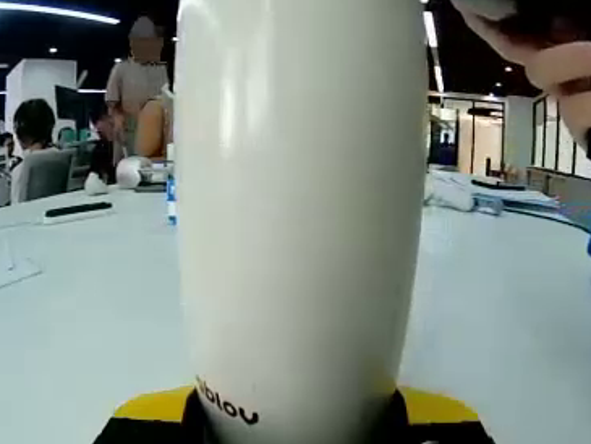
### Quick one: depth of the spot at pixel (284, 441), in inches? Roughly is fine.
That's 3 in.

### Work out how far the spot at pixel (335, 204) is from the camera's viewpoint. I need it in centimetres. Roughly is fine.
6 cm or so.

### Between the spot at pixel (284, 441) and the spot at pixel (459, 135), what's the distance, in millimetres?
The distance is about 5749 mm.

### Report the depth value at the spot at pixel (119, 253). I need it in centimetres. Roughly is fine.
About 31 cm from the camera.

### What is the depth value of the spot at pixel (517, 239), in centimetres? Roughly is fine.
The camera is 36 cm from the spot at pixel (517, 239).

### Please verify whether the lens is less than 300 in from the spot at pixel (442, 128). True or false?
true

